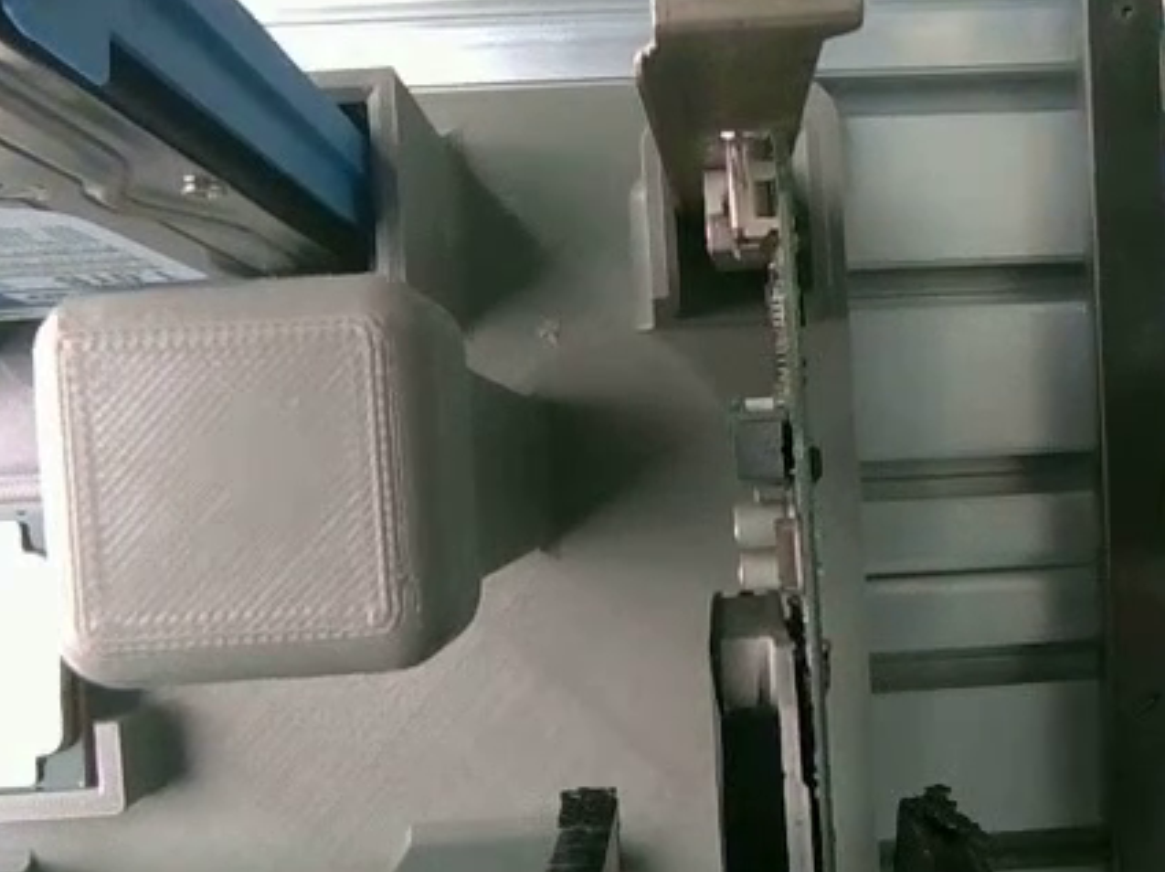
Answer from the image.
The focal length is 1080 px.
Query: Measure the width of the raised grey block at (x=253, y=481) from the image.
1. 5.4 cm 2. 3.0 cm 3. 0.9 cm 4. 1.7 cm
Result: 2
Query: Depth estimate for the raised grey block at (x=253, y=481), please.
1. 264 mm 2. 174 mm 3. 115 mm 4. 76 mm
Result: 4
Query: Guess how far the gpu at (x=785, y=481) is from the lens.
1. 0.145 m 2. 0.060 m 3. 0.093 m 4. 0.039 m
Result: 1
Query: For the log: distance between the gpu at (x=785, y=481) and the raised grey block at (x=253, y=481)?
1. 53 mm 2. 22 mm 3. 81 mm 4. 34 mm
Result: 3
